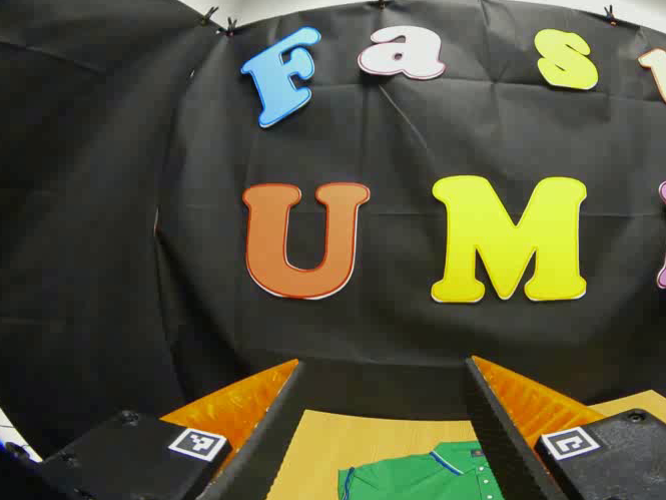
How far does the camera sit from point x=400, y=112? The depth is 0.69 metres.
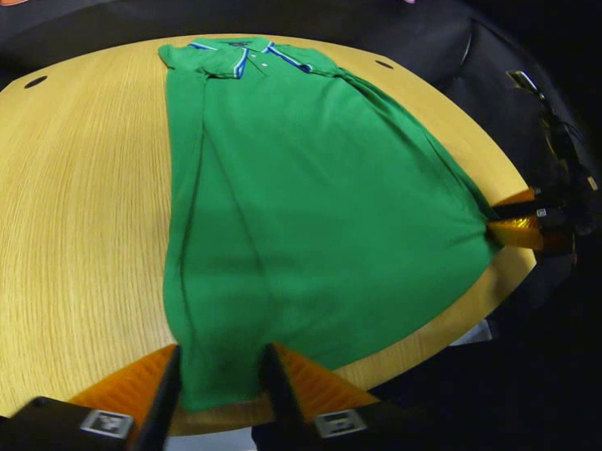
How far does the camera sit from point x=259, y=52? The depth is 0.37 metres.
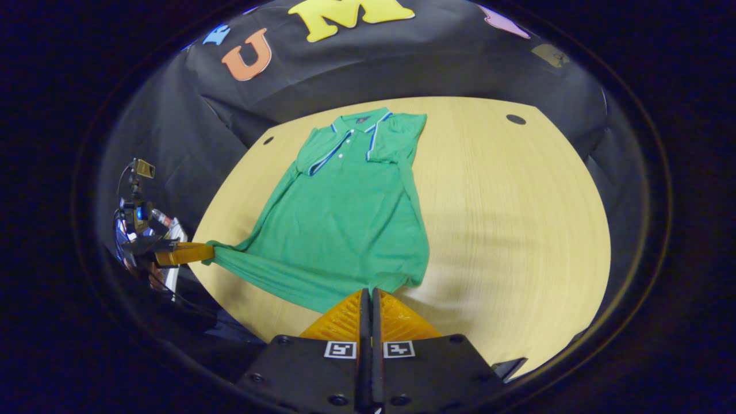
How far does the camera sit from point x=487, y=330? The depth is 0.14 metres.
